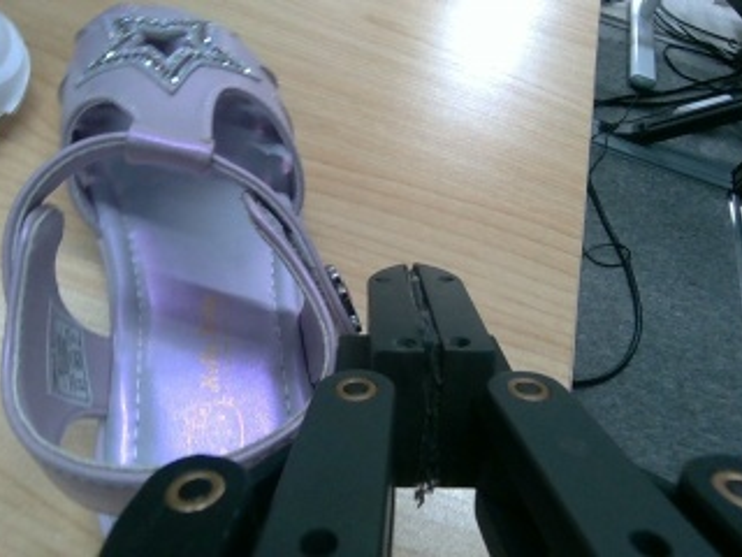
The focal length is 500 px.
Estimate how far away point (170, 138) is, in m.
0.112
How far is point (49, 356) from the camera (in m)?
0.115
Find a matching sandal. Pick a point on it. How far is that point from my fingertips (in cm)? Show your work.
Where the fingertips would meet: pixel (407, 316), depth ≈ 11.2 cm
Matching sandal: pixel (175, 163), depth ≈ 11.2 cm
Forward = object depth - fingertip depth = 11.2 - 11.2 = 0.0 cm
Right of the fingertips ≈ -5.2 cm
Down from the fingertips ≈ -3.4 cm
Distance = √(forward² + right² + down²) = √(0.0² + (-5.2)² + (-3.4)²) = 6.2 cm
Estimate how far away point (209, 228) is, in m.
0.155
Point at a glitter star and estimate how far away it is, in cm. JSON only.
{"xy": [168, 47], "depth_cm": 13.4}
